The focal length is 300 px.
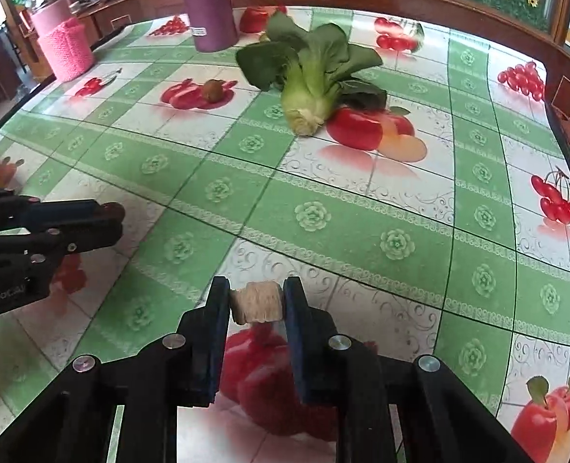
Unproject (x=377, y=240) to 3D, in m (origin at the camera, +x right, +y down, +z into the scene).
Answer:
(0.058, 0.006, 0.179)

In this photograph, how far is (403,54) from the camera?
306 mm

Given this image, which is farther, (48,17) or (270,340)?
(48,17)

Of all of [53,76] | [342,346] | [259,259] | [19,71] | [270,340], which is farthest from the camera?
[19,71]

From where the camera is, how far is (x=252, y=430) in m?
0.124

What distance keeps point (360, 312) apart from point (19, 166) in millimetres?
379

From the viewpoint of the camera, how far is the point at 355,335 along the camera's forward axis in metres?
0.149

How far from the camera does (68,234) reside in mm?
123

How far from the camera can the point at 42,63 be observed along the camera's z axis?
132.0 cm

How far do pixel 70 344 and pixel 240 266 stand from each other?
0.406 ft

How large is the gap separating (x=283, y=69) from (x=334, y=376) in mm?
240

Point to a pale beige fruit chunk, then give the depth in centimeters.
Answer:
(256,305), 11.0 centimeters

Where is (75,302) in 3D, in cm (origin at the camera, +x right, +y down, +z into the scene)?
(-13.7, 5.1, 15.8)

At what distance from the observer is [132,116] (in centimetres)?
26.4

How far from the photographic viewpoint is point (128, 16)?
0.983 m

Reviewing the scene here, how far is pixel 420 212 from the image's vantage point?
0.619 ft

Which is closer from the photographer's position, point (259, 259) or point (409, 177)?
point (259, 259)

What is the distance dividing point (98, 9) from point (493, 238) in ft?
5.250
